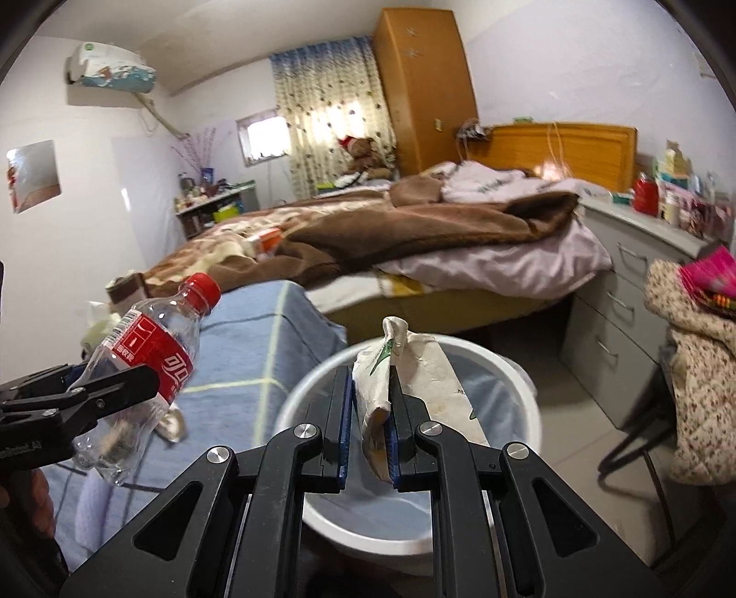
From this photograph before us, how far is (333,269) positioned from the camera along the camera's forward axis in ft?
2.550

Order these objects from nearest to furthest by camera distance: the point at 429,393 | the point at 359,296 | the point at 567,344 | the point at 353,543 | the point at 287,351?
the point at 429,393 → the point at 353,543 → the point at 287,351 → the point at 359,296 → the point at 567,344

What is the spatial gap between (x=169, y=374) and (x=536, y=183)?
1.331 m

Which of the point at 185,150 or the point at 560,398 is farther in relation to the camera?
the point at 185,150

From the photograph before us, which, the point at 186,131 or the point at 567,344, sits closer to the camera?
the point at 567,344

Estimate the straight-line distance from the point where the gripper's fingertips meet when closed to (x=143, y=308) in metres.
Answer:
0.134

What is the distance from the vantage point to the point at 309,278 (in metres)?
0.767

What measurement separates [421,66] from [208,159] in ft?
7.204

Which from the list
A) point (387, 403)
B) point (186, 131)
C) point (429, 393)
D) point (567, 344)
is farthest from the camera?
point (186, 131)

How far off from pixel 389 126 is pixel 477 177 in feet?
4.612

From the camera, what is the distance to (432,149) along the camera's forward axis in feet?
5.948

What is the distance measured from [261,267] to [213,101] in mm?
2654

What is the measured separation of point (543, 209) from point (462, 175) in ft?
3.049

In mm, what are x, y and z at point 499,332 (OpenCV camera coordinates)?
(550, 108, 1029)

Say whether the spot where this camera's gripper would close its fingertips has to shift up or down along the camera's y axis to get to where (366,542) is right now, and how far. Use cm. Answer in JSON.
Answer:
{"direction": "down", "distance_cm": 12.2}

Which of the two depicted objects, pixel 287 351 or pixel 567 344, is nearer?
pixel 287 351

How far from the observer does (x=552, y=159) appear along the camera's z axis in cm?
98.4

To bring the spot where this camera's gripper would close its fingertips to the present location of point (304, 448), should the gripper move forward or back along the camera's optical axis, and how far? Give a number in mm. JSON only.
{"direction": "back", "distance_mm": 58}

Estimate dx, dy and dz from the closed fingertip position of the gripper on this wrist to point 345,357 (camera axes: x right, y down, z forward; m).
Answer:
(-0.018, 0.022, 0.188)

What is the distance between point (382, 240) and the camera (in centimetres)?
71.7

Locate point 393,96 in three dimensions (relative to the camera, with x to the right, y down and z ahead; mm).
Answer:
(274, -1774, 1923)

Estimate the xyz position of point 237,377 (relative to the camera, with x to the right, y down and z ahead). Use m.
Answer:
(-0.156, 0.091, 0.327)

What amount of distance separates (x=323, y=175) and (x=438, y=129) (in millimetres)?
1231

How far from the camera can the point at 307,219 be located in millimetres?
1100

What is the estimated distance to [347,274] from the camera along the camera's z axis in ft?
2.561

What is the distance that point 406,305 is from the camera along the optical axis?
708 mm

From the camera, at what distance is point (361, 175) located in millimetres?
2345
